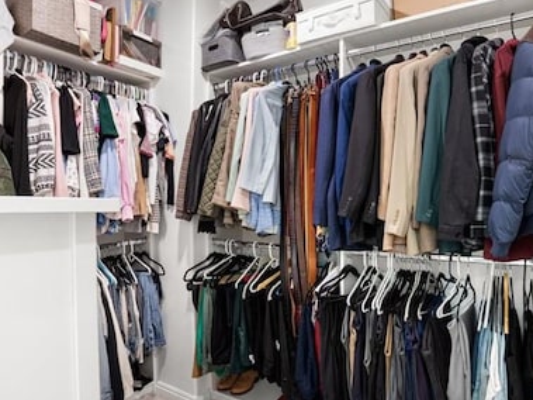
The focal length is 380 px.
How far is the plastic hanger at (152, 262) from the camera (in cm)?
248.4
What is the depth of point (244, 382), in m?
2.418
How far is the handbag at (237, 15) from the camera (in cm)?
225.8
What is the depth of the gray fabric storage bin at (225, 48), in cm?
223.0
